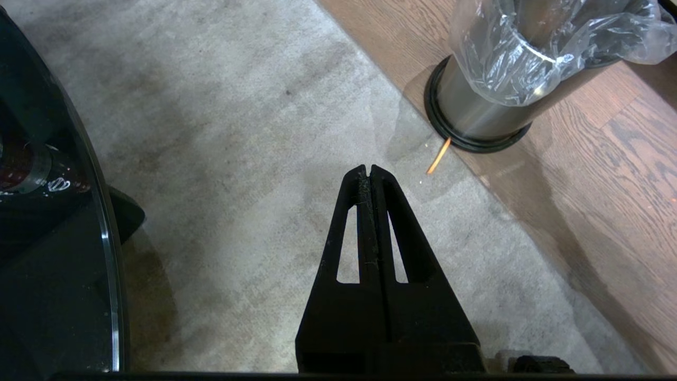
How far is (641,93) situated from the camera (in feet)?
2.46

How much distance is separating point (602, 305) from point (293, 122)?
2.380 feet

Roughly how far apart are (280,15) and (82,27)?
0.46m

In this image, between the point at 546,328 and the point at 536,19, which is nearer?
the point at 536,19

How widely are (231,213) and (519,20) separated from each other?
0.59 metres

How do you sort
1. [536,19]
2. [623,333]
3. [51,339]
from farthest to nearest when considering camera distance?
[623,333] > [536,19] > [51,339]

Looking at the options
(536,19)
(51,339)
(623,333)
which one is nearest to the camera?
(51,339)

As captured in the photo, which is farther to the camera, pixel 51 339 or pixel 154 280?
pixel 154 280

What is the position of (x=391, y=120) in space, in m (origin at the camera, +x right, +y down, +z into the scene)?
(0.112, -0.170, 0.744)

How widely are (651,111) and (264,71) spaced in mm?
856

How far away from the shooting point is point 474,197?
712 millimetres

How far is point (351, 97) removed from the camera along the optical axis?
75.3cm

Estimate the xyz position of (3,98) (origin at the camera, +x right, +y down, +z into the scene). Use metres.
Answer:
(-0.289, -0.087, 0.291)

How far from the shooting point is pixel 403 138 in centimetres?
73.6

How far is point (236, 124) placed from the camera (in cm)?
74.1

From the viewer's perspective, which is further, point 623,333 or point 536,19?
point 623,333

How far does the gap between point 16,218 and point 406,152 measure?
62.2 centimetres

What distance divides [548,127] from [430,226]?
13.60 inches

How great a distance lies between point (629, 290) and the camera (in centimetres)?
67.7

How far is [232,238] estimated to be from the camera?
69.5cm

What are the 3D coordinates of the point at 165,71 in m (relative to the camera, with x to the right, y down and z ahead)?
(-0.393, -0.287, 0.765)

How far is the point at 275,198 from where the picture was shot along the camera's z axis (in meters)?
0.71

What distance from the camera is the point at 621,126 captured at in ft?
2.42
